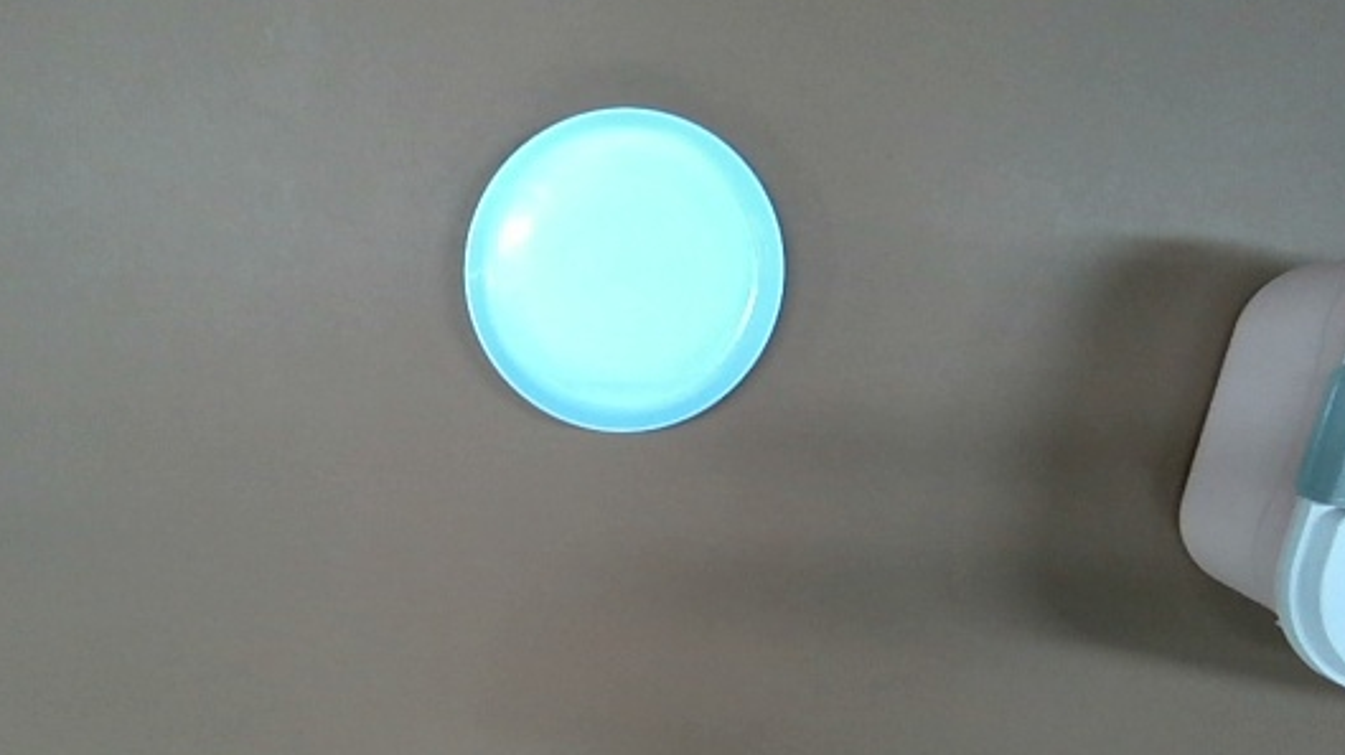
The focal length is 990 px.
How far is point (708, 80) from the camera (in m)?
0.57
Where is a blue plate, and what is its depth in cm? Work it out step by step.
Location: (621, 240)
Edges: (625, 110), (625, 430)
Span in pixels = 430 - 110 = 320 px
Actual span ≈ 18.5 cm
Depth = focal length × actual span / span in pixels = 990 × 18.5 / 320 = 57.2 cm
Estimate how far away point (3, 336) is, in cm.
59.9
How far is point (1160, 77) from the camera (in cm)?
57.2
